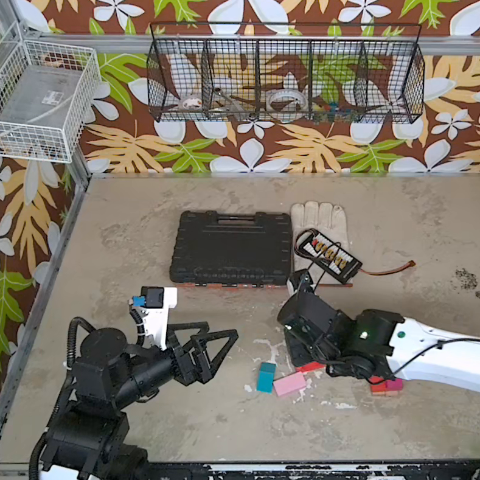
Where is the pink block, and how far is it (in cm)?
(292, 382), 86.7 cm
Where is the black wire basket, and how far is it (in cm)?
(260, 71), 98.2 cm
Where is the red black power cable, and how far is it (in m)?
(412, 263), 1.046 m
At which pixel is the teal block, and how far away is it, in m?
(264, 383), 0.869 m
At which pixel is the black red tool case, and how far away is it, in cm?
(208, 249), 101.2 cm
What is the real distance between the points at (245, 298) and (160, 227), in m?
0.302
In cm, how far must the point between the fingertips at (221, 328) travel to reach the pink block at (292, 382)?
23.9
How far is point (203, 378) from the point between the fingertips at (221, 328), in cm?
10.7
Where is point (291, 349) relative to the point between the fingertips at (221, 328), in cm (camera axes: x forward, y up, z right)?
-0.2, -3.3, 11.3
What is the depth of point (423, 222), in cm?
113.2
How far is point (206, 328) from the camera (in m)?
0.754
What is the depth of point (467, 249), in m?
1.082
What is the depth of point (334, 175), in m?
1.267
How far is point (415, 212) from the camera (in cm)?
115.3
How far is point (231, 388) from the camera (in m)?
0.873
